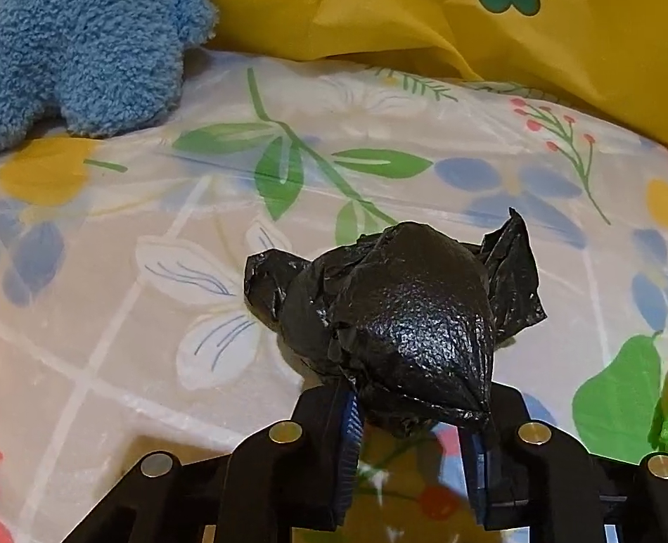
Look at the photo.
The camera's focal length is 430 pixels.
distance the surface at (282, 288) to the surface at (588, 316): 6.0 in.
more remote of the surface at (559, 181) and the surface at (282, 288): The surface at (559, 181).
camera-nearest of the surface at (287, 46) and the surface at (453, 468): The surface at (453, 468).
lens-to-surface at (590, 424) distance: 5.9 in.
closer: the surface at (597, 20) or the surface at (588, 316): The surface at (588, 316).
Distance (the surface at (287, 46), the surface at (453, 468)): 10.5 in.
3D dist the surface at (590, 424) to the surface at (597, 20): 12.2 in.
